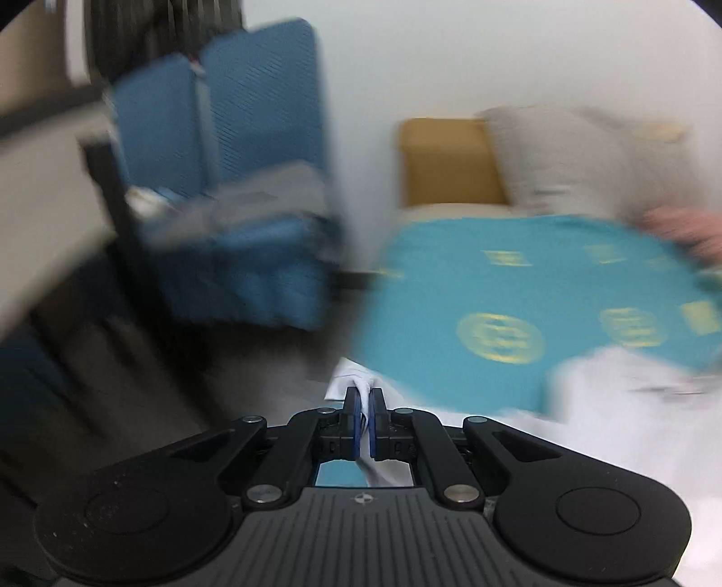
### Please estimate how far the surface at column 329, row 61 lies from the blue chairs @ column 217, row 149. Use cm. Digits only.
44.0

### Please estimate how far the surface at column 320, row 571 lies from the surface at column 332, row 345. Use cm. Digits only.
90.4

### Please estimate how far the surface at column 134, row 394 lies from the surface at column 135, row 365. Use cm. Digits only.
17.6

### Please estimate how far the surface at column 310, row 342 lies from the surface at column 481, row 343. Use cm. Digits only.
71.3

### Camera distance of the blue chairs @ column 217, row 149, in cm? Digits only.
89.6

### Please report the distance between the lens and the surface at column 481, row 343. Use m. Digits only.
0.310

